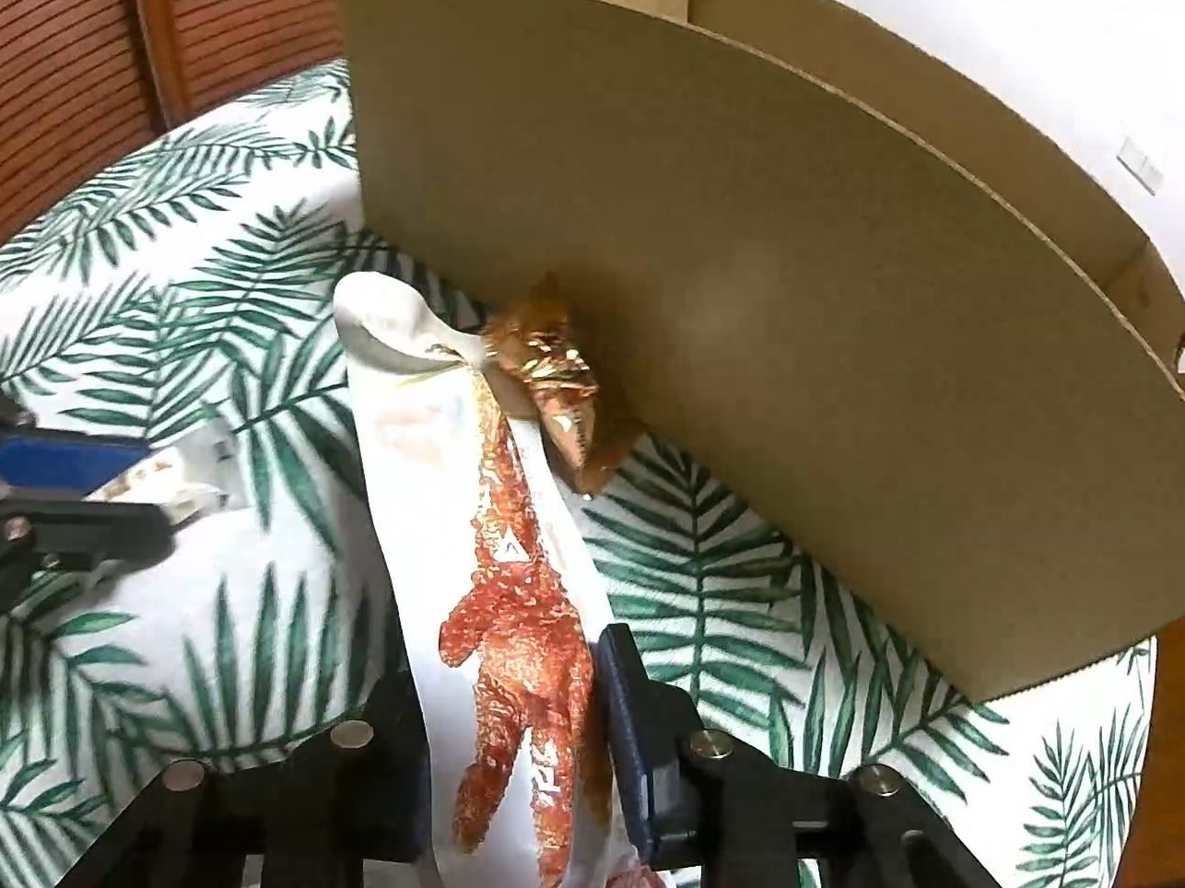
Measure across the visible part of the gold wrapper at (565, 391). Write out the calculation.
True size ≈ 5.9 cm
Edges: (513, 304), (613, 471)
Apparent size = √((613 - 513)² + (471 - 304)²) = 195 px
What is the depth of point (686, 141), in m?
0.100
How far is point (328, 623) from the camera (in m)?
0.142
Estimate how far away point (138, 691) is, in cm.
12.5
